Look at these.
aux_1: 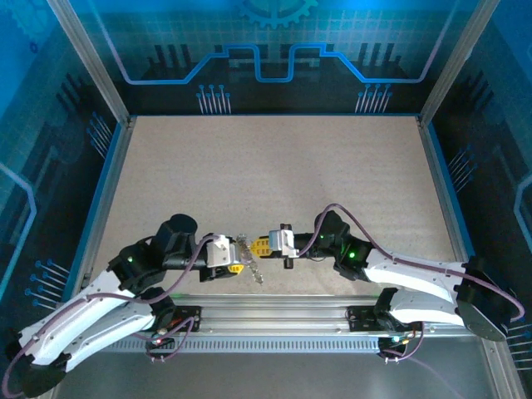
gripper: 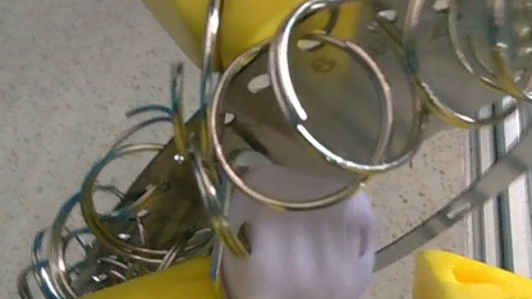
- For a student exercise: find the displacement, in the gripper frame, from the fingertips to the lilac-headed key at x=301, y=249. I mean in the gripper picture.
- Left: 0.4 cm, up: 2.2 cm, back: 1.6 cm.
